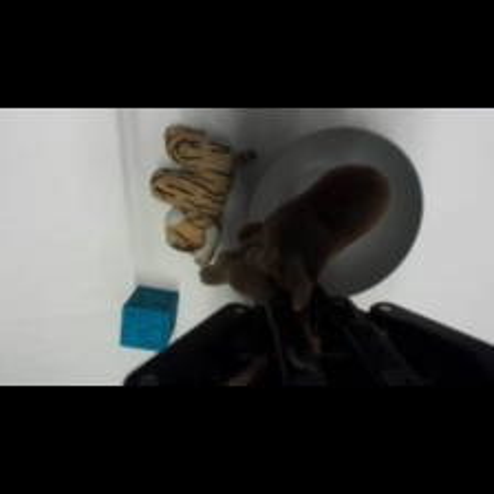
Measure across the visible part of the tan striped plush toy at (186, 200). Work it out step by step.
Physical size ≈ 12.0 cm
Edge pixels: (169, 242), (212, 138)
Apparent size = √((212 − 169)² + (242 − 138)²) = 113 px
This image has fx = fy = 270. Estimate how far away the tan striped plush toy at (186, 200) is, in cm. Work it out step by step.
Distance from the camera = focal length × physical size / apparent size = 270 × 12.0 / 113 = 28.7 cm
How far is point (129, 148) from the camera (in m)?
0.302
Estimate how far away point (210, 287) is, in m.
0.354
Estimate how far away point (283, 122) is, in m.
0.299
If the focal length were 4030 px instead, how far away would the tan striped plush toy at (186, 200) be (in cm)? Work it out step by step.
Distance from the camera = focal length × physical size / apparent size = 4030 × 12.0 / 113 = 428.0 cm
